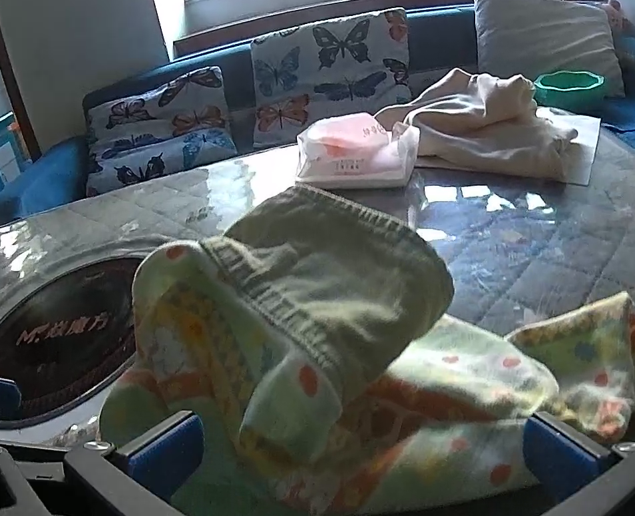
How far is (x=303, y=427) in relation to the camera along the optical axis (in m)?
0.169

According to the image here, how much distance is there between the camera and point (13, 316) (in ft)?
1.513

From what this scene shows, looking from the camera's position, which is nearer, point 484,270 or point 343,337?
point 343,337

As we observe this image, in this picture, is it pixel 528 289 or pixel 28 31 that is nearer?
pixel 528 289

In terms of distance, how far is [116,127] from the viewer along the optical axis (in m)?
1.910

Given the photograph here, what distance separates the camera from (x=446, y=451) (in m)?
0.189

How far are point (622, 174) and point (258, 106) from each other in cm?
163.5

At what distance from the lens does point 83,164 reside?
75.05 inches

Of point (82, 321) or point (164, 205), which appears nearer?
point (82, 321)

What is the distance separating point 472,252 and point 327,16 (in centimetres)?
214.0

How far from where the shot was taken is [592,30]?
1638 millimetres

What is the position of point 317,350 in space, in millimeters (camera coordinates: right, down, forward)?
(0, 32, 172)

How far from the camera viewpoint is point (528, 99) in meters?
0.526

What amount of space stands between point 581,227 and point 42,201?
5.651 ft

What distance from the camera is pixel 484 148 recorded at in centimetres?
49.6

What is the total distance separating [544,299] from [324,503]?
212 millimetres

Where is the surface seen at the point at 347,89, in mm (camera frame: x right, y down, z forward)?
(106, -648, 1820)

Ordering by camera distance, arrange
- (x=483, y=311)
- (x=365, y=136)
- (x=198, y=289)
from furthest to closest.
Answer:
(x=365, y=136) > (x=483, y=311) > (x=198, y=289)

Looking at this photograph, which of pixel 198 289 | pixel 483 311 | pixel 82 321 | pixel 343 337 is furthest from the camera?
pixel 82 321

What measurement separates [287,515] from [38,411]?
0.793ft

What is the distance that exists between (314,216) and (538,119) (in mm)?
411

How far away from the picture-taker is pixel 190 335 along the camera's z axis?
22.3 cm

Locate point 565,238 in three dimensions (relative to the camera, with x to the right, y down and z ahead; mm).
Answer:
(200, -19, 365)
